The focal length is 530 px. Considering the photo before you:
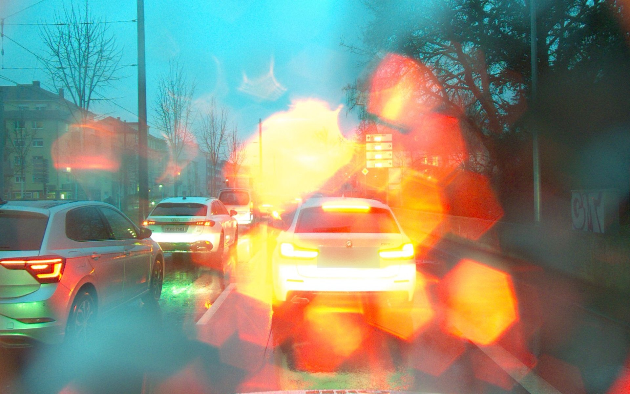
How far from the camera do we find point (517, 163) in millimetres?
16152

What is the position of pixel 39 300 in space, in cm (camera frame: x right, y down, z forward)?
(-234, 85, 441)

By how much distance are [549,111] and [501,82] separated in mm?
1467

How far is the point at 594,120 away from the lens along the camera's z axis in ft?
30.5

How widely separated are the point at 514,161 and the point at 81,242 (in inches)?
537

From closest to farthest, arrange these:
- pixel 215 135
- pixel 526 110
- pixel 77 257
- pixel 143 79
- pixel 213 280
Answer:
pixel 77 257
pixel 213 280
pixel 526 110
pixel 143 79
pixel 215 135

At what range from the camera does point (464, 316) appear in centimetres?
604

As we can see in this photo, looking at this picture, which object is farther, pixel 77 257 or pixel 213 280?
pixel 213 280

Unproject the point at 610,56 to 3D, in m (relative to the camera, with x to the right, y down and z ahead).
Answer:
(4.58, -2.07, 8.38)

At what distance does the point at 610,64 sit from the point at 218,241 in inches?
330

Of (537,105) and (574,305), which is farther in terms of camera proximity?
(537,105)

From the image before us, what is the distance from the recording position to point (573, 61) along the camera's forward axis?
12972 mm

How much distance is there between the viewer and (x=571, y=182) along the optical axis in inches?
532

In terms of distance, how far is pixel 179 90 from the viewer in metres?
24.1

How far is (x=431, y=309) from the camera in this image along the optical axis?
602 centimetres

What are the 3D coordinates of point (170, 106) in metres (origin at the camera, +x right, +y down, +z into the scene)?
(-6.73, -3.75, 23.82)

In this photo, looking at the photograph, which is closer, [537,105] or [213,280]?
[213,280]

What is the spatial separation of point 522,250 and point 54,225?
9751 mm

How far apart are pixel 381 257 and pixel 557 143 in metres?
9.83

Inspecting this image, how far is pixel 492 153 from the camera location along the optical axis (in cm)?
1596

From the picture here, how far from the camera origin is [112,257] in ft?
18.7

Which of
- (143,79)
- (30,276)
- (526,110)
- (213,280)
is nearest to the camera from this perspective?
(30,276)

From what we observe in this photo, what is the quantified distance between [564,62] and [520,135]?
254cm
